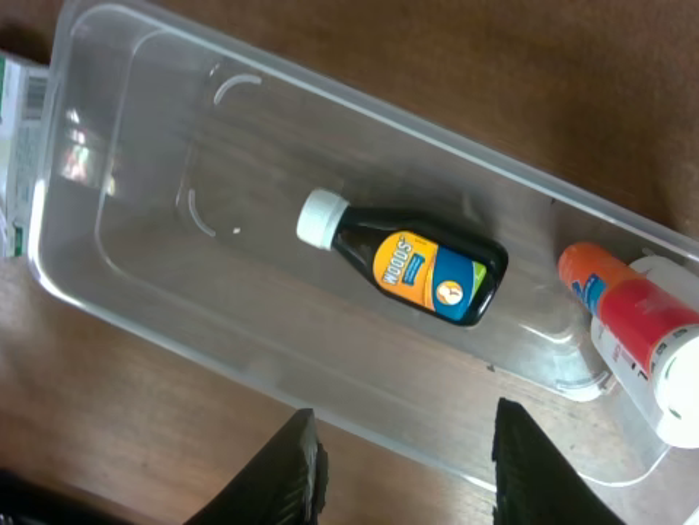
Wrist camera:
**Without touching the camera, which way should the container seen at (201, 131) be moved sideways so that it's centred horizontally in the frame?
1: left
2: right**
2

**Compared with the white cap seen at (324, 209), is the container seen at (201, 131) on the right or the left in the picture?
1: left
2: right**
1

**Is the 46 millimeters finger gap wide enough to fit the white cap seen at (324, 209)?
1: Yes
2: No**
1

